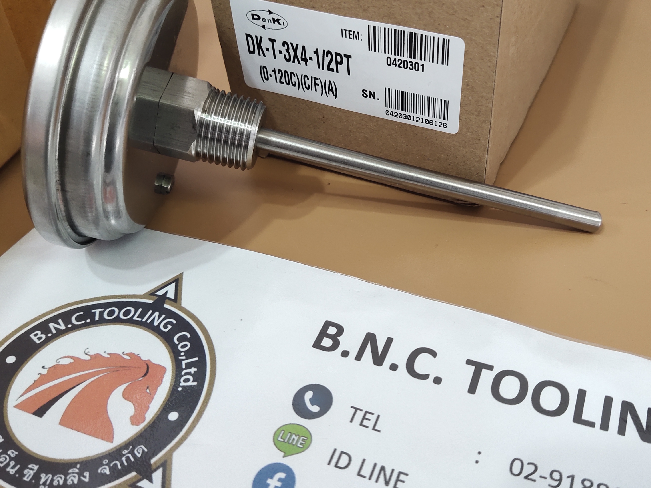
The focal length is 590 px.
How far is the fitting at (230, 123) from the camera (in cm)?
16.7
